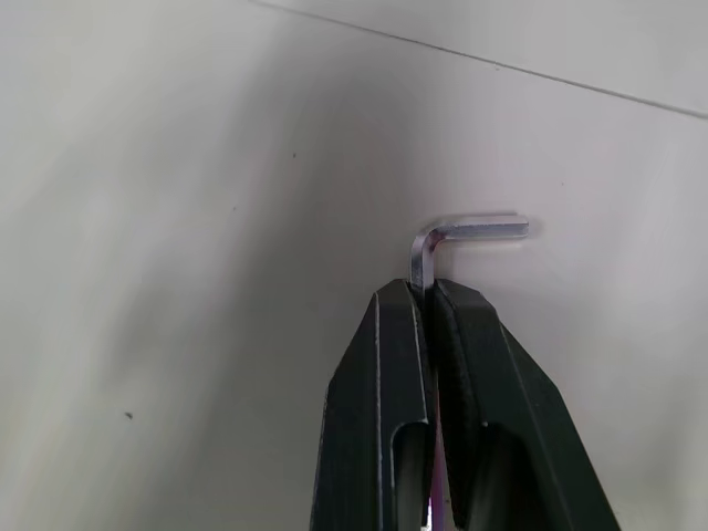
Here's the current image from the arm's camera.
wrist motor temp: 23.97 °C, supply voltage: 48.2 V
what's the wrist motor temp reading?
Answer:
The wrist motor temp is 23.97 °C.
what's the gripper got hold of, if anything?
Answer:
a silver hex key
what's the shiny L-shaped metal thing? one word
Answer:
Wrench
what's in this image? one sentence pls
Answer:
Two black gripper fingers hold a silver hex key over a pale surface with a thin dark line across it.
In this picture, how far from the camera is the surface at (224,320) (inches)? Tell me briefly.
Answer:
Looks like 4.1 inches.
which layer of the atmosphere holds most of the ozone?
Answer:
the stratosphere
From the viewpoint of this shot, is the loose hex key at (487,228) under 2 inches away? Yes or no?
Answer:
No.
